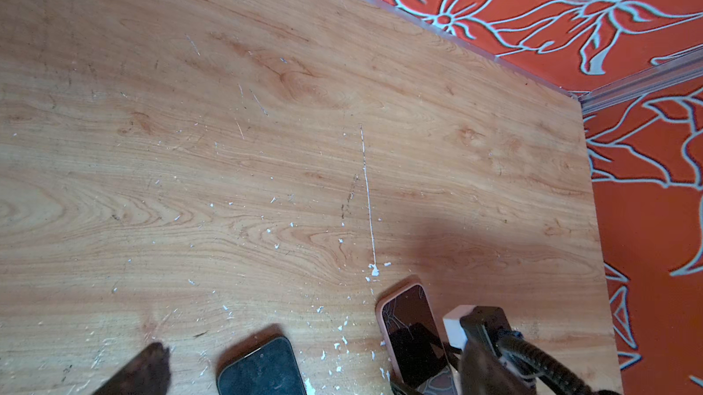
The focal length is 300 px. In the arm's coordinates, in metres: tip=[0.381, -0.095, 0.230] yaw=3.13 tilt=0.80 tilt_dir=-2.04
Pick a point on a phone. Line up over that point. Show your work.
Phone: at (260, 384)
Going straight down, the gripper lands at: (214, 295)
Error right in the image: about 0.045 m
Error up in the image: about -0.075 m
Image right, in the arm's axes = (cos(yaw), sin(yaw)) = (cos(3.13), sin(3.13)) = (-1.000, 0.012)
Image up, in the arm's axes = (-sin(yaw), cos(yaw)) = (-0.012, -1.000)
Move = error right * image right + error up * image up = 0.045 * (-1.000, 0.012) + (-0.075) * (-0.012, -1.000) = (-0.044, 0.076) m
Target = tip + move = (0.381, -0.095) + (-0.044, 0.076) = (0.337, -0.019) m
Length of the move = sqrt((-0.044)^2 + 0.076^2) = 0.088 m
Lined up to begin with (within 0.02 m)? 0.088 >= 0.02, so no
